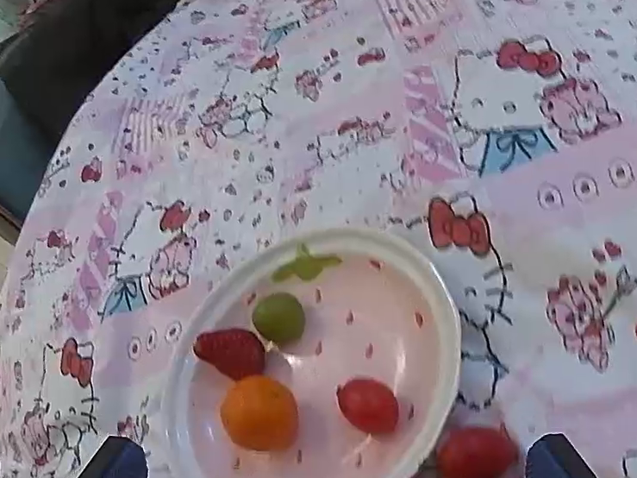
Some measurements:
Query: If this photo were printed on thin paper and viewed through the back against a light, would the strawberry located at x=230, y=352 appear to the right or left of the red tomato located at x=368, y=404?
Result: right
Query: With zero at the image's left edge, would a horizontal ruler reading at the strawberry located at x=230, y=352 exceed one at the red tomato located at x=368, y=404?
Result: no
